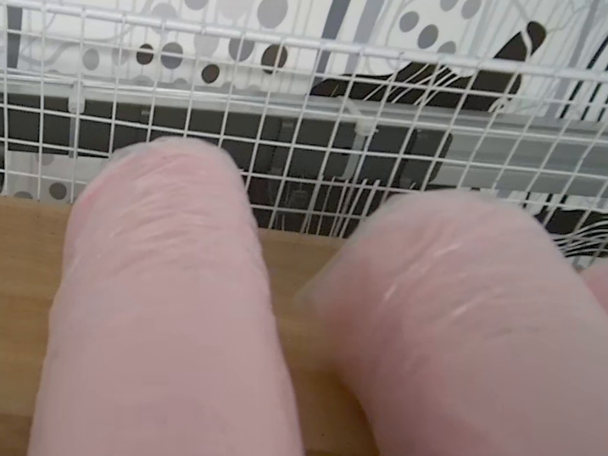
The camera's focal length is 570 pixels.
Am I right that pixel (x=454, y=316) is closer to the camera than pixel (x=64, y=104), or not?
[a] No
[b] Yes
[b] Yes
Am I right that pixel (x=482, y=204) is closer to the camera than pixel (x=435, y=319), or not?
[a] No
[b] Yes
[a] No
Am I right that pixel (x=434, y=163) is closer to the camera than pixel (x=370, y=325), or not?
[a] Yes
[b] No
[b] No
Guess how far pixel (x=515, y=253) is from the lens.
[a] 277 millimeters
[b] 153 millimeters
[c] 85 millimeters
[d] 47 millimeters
[b] 153 millimeters
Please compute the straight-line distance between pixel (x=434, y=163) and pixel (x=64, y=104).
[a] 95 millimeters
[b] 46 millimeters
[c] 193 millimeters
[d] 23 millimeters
[c] 193 millimeters
